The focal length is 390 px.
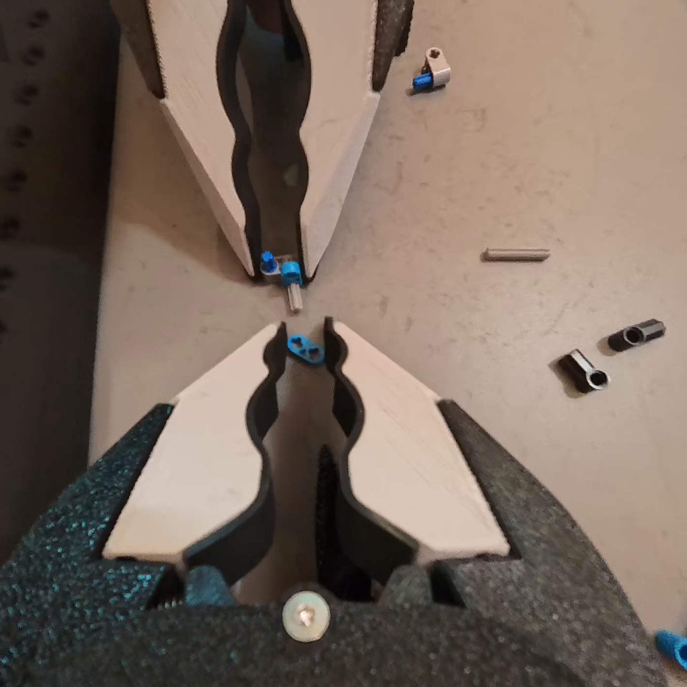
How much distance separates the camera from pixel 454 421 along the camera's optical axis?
0.297 feet

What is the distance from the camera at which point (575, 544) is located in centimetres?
6.6

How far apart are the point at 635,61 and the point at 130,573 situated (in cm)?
26.6

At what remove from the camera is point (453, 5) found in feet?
0.675

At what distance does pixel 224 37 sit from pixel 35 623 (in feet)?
0.475

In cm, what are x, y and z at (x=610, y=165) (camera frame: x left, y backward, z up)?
(-11.0, -17.9, 7.3)

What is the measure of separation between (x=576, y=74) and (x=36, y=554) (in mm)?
255

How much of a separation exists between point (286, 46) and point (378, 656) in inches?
8.94

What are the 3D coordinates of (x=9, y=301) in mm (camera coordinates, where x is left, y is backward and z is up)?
(123, -136, 15)

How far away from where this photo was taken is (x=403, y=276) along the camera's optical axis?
16.3 centimetres

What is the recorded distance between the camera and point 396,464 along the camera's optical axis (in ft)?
0.256

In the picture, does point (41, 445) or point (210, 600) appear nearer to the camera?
point (210, 600)

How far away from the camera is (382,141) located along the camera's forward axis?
0.183 meters

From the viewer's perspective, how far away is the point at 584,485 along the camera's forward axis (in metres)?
0.141

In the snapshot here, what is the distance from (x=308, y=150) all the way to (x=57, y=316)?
110 mm

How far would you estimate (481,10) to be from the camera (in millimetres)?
205

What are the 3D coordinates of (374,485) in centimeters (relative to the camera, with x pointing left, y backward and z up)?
(-0.5, -7.3, -2.7)

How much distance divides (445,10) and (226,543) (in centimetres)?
25.0

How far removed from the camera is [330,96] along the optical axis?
0.123 m
